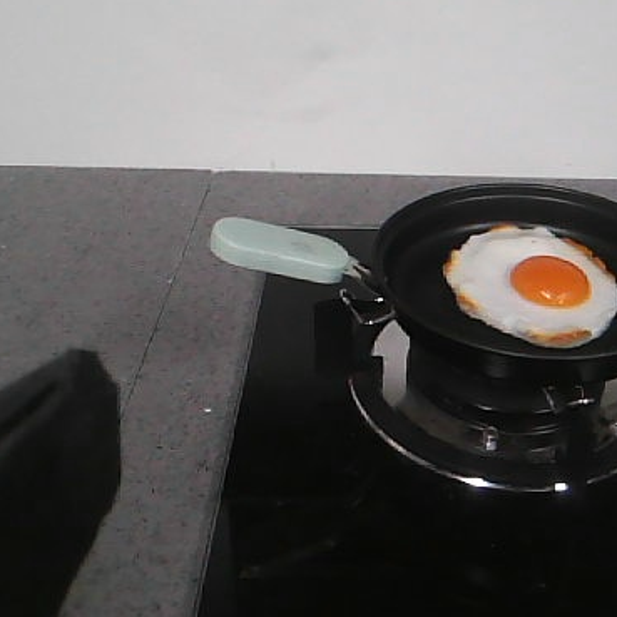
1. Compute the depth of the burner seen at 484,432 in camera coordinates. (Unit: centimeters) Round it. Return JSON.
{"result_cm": 41}
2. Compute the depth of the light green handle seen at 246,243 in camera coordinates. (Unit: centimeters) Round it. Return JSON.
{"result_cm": 37}
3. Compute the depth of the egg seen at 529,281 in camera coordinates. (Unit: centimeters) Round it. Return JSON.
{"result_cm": 42}
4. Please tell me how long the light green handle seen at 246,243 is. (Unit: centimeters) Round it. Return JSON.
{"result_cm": 6}
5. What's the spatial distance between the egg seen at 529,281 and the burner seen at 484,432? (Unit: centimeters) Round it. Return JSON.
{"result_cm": 8}
